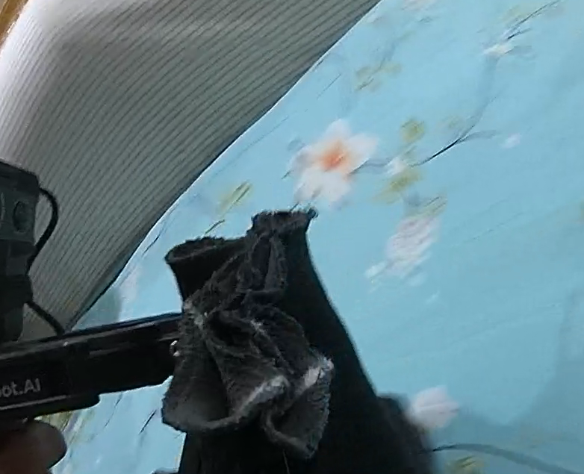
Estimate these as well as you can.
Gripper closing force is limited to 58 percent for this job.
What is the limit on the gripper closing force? The gripper closing force is limited to 58 percent.
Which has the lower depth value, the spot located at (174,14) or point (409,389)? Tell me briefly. Point (409,389) is in front.
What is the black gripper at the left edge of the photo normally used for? It is normally used to grasp and hold objects.
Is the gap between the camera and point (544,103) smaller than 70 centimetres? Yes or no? Yes
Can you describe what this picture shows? A black gripper is at a crumpled dark piece of fabric above a light blue floral-print cloth, with a grey ribbed surface at the upper left.
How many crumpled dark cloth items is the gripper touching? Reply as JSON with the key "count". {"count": 1}
